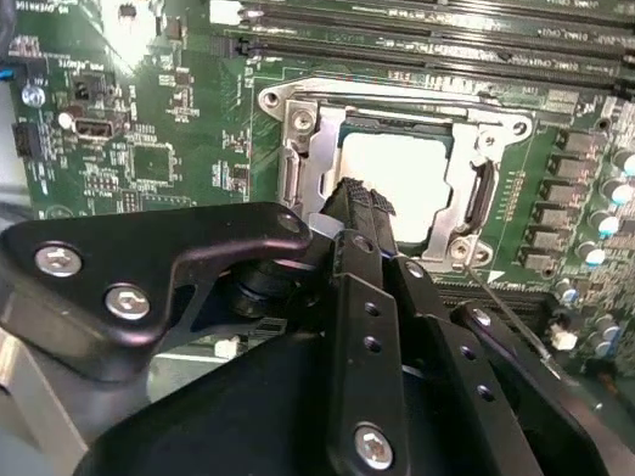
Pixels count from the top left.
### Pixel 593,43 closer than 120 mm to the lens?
no

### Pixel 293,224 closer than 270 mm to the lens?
yes

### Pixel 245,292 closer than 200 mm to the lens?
yes

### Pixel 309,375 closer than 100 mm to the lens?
yes

